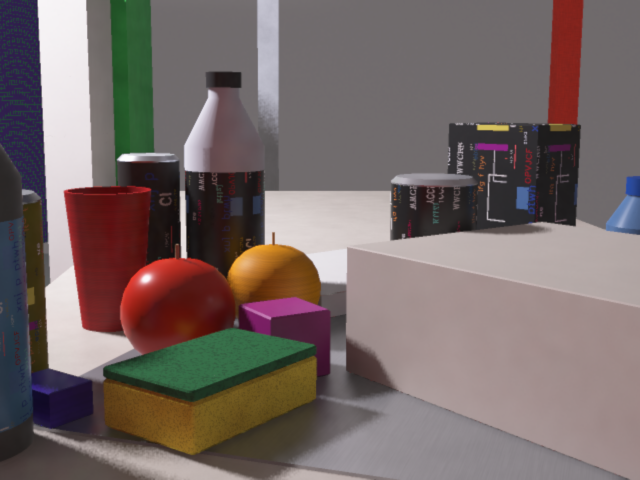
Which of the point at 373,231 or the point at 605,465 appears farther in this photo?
the point at 373,231

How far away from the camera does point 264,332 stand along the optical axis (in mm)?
545

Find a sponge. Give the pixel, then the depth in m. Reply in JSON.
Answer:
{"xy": [208, 388], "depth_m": 0.438}

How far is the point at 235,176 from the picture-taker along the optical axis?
707 mm

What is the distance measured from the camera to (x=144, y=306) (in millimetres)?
556

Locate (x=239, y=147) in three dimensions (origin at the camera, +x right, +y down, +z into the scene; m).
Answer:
(-0.066, -0.076, 0.705)

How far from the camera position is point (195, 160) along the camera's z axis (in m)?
0.710

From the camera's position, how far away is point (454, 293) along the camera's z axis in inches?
19.29

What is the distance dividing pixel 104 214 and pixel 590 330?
1.258 ft

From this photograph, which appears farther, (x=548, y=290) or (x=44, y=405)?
(x=44, y=405)

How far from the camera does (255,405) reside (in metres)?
0.470

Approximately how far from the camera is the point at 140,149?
2.030 m

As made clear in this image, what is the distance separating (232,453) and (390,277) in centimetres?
15.4

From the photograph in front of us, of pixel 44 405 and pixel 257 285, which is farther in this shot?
pixel 257 285

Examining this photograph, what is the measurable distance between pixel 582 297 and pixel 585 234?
0.208m

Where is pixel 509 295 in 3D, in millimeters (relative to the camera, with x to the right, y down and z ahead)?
(101, 29, 458)

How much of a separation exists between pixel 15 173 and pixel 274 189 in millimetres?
1820

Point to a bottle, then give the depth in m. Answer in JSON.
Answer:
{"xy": [224, 178], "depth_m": 0.705}

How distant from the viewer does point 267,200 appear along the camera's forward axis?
161.7cm
